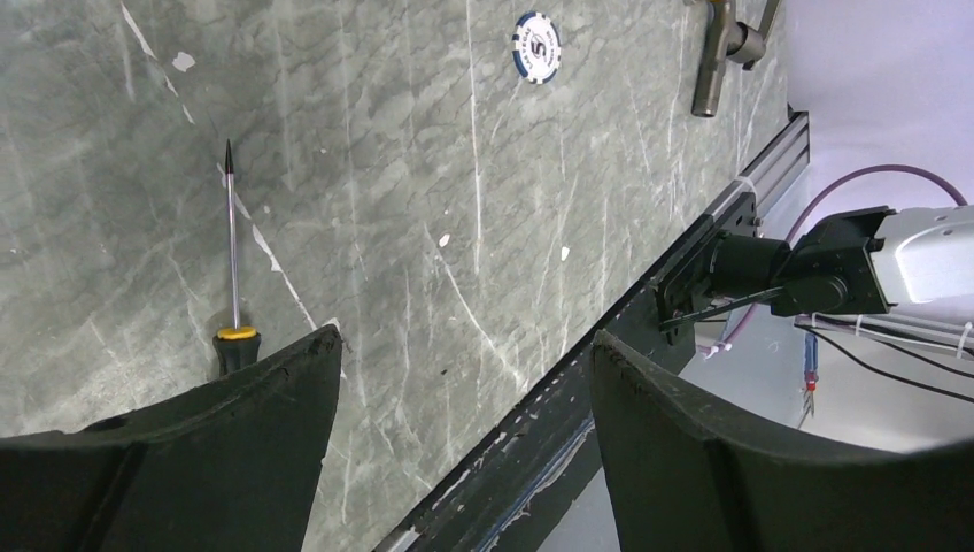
[INFO] the blue-rimmed chip left or right of hand: right
[INFO] range to the screwdriver from gripper tips (centimetres): 10.5
